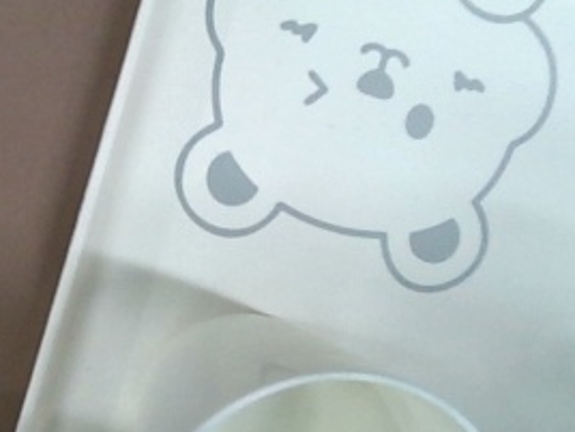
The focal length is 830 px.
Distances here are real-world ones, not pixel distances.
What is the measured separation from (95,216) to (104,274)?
0.02 metres

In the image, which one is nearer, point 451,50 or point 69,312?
point 69,312

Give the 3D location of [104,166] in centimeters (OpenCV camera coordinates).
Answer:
(-4.8, -1.3, 21.5)

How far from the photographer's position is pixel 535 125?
0.25 meters

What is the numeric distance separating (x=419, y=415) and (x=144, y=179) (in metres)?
0.09

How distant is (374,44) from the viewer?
23.7 centimetres

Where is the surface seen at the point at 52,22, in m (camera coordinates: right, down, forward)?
(-0.062, -0.052, 0.214)

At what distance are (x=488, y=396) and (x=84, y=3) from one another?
0.539 feet

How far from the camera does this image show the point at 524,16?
248 mm

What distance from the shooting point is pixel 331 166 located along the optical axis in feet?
0.78

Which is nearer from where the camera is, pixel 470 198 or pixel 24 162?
pixel 24 162

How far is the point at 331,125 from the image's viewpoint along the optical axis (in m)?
0.24

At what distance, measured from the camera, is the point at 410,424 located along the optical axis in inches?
8.82

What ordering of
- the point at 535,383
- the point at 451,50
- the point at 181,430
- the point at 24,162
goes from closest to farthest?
the point at 181,430 → the point at 24,162 → the point at 451,50 → the point at 535,383

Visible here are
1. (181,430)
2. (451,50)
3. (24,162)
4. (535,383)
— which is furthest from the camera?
(535,383)

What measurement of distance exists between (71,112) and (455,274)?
120 millimetres

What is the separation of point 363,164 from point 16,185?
3.82 inches

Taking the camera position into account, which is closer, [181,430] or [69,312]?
[181,430]

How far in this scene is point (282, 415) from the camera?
9.60 inches

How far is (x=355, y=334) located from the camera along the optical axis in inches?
9.75

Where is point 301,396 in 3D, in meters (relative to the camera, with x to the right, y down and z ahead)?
(0.003, 0.052, 0.244)

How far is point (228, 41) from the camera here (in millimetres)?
225
